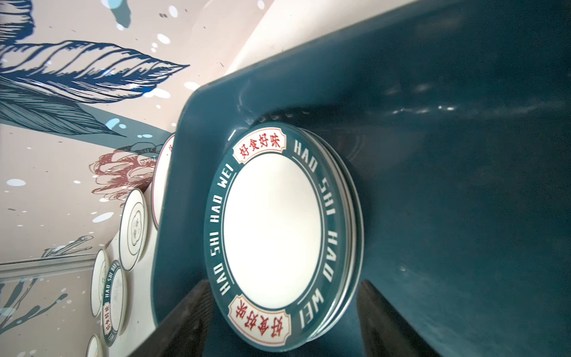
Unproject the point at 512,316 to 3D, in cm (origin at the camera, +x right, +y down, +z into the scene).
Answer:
(11.9, 6.8, 10.4)

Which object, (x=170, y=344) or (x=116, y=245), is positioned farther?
(x=116, y=245)

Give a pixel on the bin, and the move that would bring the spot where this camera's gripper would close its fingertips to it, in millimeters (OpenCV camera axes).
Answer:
[463, 155], offset (112, -62, 30)

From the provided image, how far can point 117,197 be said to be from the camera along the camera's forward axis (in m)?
0.515

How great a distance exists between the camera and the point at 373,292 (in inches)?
3.26

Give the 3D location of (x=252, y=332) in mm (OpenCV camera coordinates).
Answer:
(-26, 122, 166)

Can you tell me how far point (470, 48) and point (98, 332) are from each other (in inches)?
37.28

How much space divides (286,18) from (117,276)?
0.688 meters

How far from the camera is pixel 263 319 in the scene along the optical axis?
16.7 cm

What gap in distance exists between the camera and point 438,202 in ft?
0.427

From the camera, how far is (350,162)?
0.168 m

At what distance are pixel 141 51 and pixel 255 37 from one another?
0.165 m

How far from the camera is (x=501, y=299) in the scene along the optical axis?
0.351 ft

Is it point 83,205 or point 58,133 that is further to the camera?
point 83,205

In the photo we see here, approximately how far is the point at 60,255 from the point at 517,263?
1.001 meters

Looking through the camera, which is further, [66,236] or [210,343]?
[66,236]

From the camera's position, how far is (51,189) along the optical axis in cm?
42.7

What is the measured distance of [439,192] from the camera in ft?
0.427
